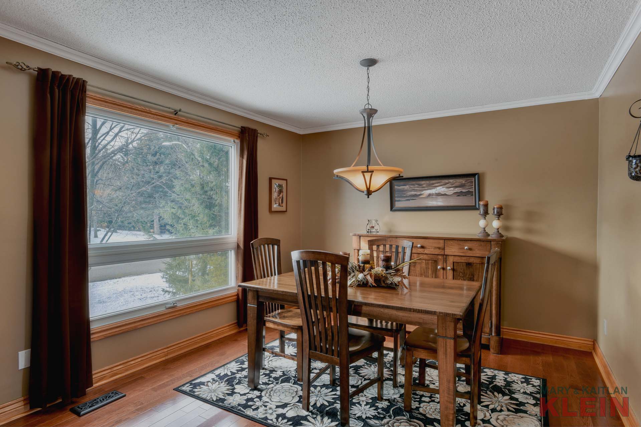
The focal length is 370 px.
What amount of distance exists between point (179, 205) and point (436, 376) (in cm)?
275

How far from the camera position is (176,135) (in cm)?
355

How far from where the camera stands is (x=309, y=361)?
240 centimetres

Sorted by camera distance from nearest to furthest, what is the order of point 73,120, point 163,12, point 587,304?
point 163,12, point 73,120, point 587,304

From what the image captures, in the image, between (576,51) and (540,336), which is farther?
(540,336)

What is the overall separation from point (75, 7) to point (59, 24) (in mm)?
294

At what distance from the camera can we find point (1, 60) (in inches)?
92.0

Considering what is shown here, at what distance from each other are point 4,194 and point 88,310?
0.94m

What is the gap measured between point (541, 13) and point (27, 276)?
3590 millimetres

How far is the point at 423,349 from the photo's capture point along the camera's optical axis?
7.54ft

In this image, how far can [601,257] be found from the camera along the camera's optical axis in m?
3.33

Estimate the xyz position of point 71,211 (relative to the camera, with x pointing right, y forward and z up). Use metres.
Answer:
(-1.75, 2.59, 0.01)

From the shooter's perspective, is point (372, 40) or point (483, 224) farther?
point (483, 224)

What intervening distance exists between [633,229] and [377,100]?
2425mm

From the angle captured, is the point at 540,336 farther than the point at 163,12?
Yes

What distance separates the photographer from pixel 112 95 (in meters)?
2.95

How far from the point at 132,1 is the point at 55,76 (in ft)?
3.12

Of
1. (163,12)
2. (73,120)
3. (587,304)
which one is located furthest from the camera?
(587,304)

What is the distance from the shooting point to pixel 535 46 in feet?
8.38

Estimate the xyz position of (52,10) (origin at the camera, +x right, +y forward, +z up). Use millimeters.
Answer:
(-1546, 2135, 1172)

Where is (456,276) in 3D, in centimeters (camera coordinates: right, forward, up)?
(136, 371, -64)

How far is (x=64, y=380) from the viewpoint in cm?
249

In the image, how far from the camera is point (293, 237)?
5.10m
